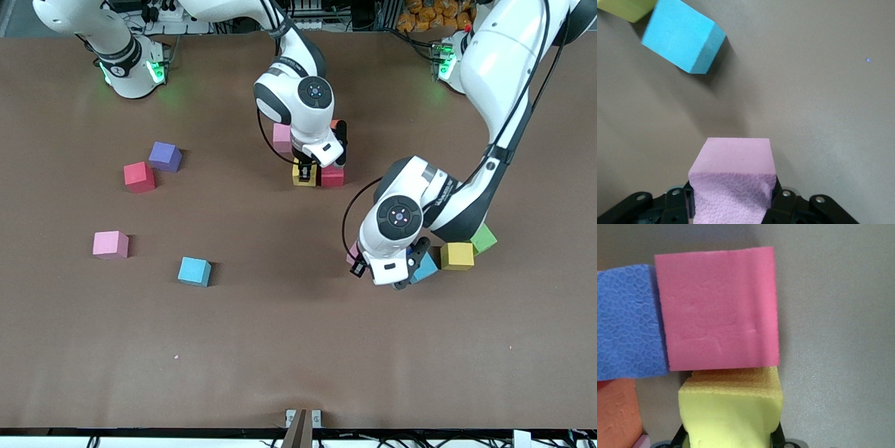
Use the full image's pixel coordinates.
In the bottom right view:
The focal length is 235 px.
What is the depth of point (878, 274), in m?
0.169
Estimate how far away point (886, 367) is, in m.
0.182
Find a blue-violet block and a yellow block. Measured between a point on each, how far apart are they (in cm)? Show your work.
Blue-violet block: at (610, 328), depth ≈ 12.1 cm
Yellow block: at (731, 427), depth ≈ 12.9 cm
Offset in the image plane ≈ 8.2 cm
Depth offset = 12.9 - 12.1 = 0.8 cm
Distance = √(offset in the image plane² + depth offset²) = √(8.2² + 0.8²) = 8.2 cm
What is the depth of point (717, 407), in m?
0.127
